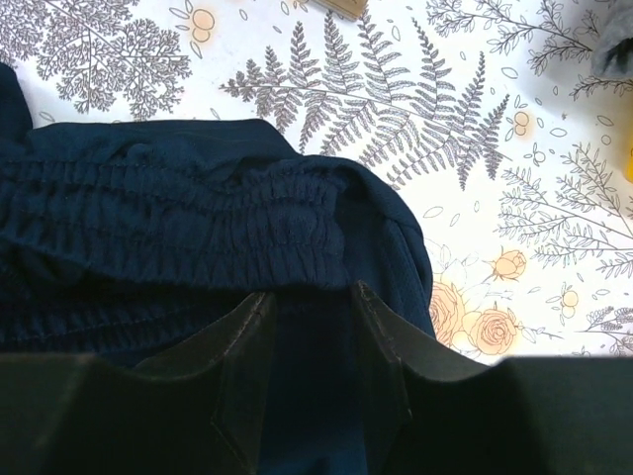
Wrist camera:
The waistband at pixel column 198, row 228 has a depth from the camera of 139 millimetres.
The waistband at pixel column 198, row 228 lies at a distance from the spot at pixel column 284, row 168 of about 43 millimetres.
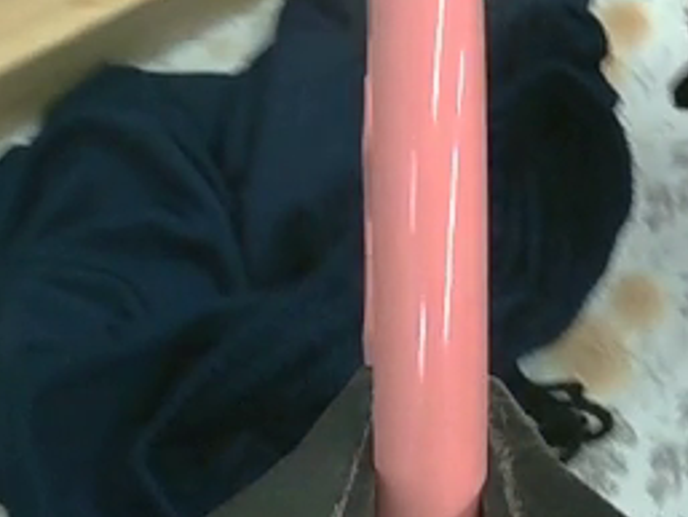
The spot at pixel column 319, row 296 has a depth from the camera of 438 millimetres.
The spot at pixel column 199, row 285 lies at a distance from the spot at pixel column 113, row 403 of about 64 millimetres.
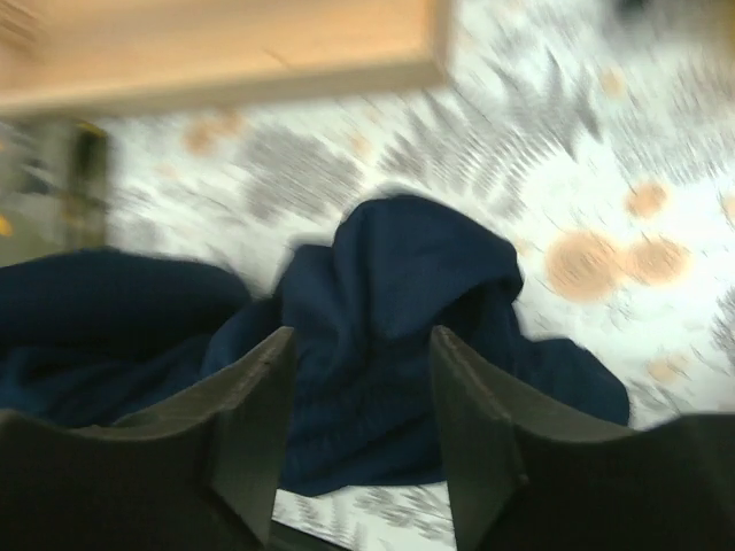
The spot at pixel column 75, row 222 has a depth from the camera of 479 millimetres.
The spot at pixel column 151, row 423 lies at a distance from the spot at pixel column 425, row 69 of about 302 millimetres.
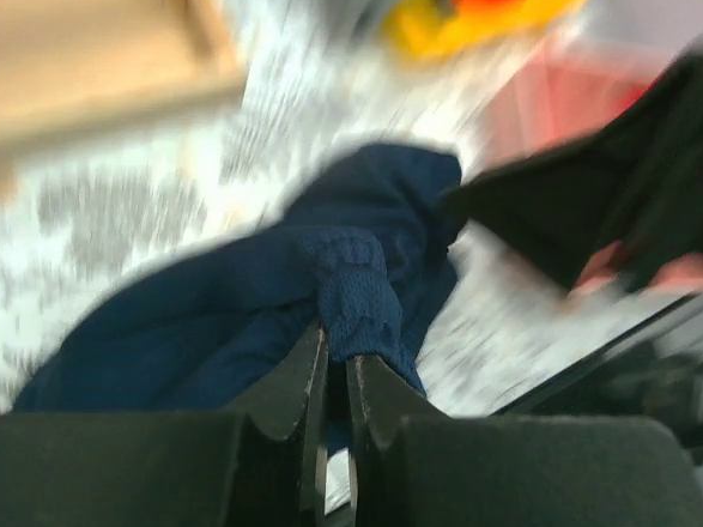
The shorts at pixel column 207, row 308 has a depth from the camera of 246 millimetres.
The spot at pixel column 453, row 351 lies at a distance from the shorts at pixel column 207, row 308 of about 275 millimetres.
